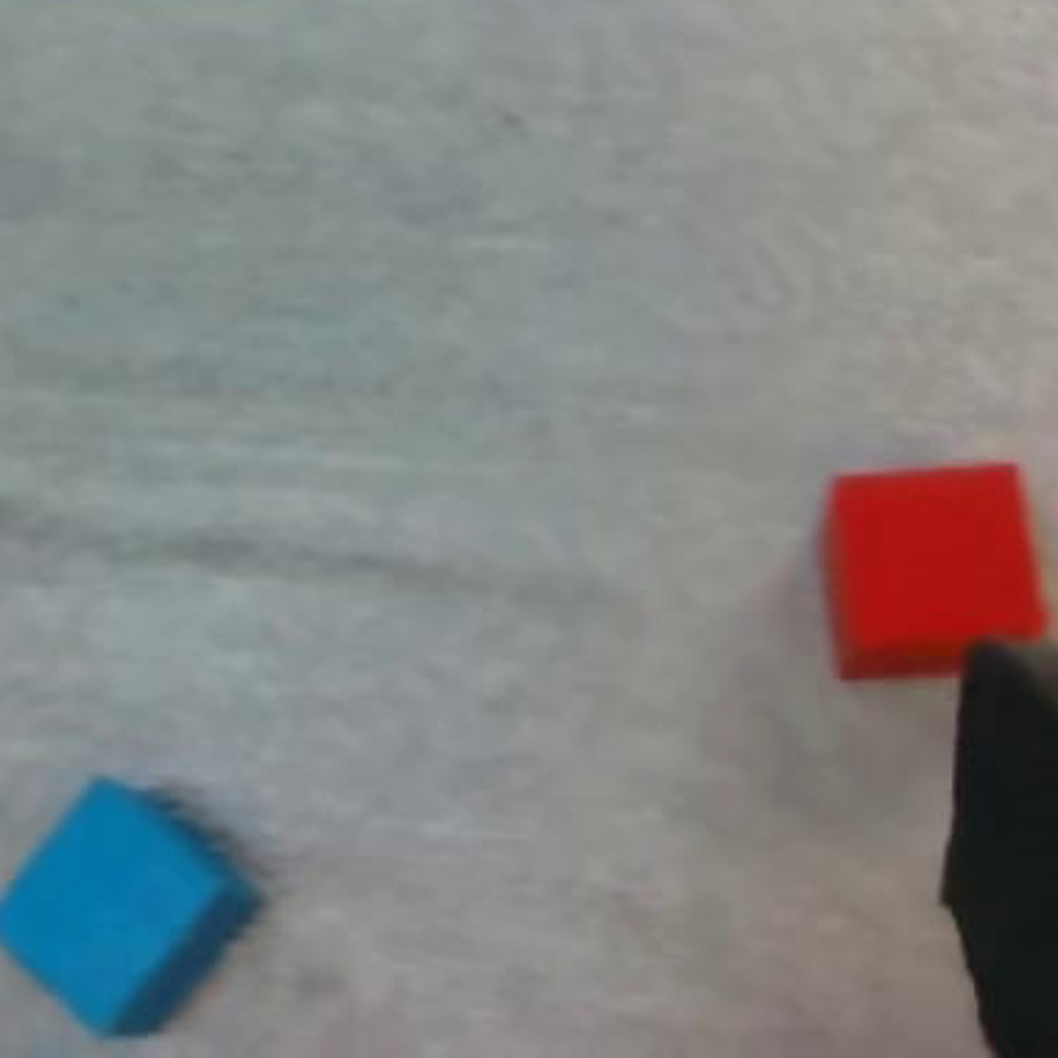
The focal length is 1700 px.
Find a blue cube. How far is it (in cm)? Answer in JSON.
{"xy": [118, 905], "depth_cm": 37.2}
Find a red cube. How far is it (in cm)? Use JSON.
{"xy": [933, 570], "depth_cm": 36.4}
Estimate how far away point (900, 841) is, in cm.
38.1
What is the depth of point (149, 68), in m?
0.497
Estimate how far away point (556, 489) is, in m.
0.425
